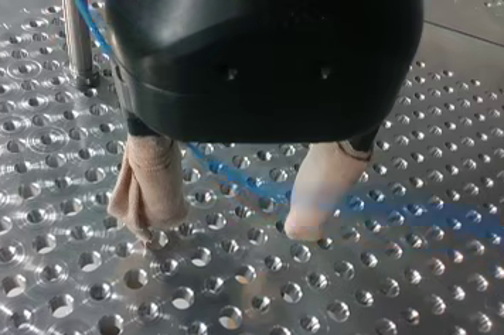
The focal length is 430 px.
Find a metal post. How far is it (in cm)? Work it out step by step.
Location: (84, 75)
Opposite edges: (67, 46), (89, 41)
Size in the image = sqrt((89 - 67)**2 + (46 - 41)**2) = 23 px
Physical size ~ 1.2 cm
Distance from the camera = focal length * physical size / size in the image = 430 * 1.2 / 23 = 22.4 cm
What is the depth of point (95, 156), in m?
0.21
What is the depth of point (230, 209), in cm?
20.1
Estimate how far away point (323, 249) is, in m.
0.19
